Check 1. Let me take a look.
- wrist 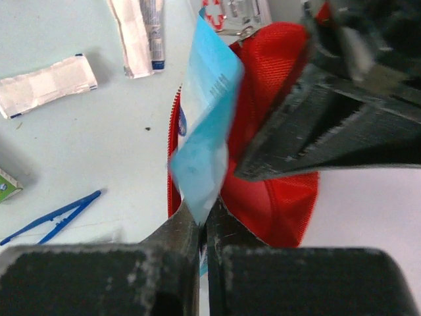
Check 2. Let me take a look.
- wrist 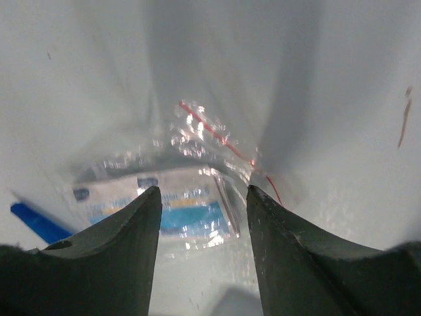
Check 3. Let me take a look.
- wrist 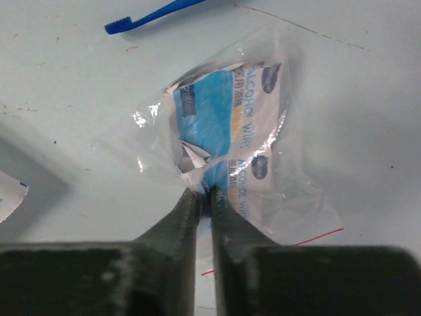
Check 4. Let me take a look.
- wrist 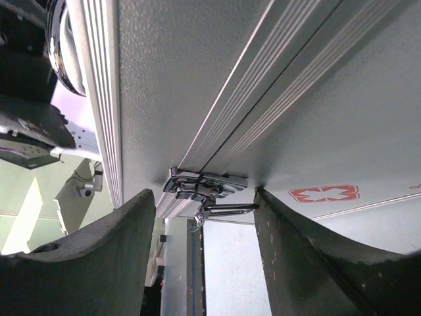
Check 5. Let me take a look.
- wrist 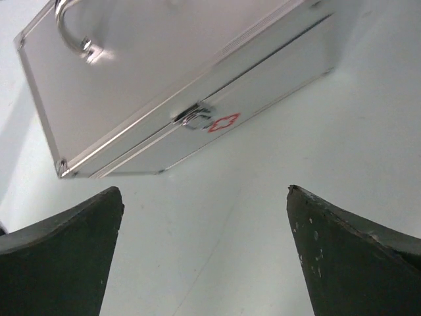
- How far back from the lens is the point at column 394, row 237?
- 0.083 meters
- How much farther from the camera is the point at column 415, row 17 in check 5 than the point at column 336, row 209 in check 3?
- 0.092 meters
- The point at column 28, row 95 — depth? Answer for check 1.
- 0.241 meters
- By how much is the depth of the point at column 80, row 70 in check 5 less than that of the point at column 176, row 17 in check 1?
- 0.051 meters
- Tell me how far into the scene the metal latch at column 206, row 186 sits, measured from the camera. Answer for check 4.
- 0.134 meters
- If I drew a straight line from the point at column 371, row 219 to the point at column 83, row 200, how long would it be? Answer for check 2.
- 0.175 meters
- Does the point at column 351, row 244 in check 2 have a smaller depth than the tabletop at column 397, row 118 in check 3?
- yes
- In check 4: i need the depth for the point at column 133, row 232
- 0.101 meters
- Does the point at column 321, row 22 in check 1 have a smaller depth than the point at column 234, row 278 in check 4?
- yes
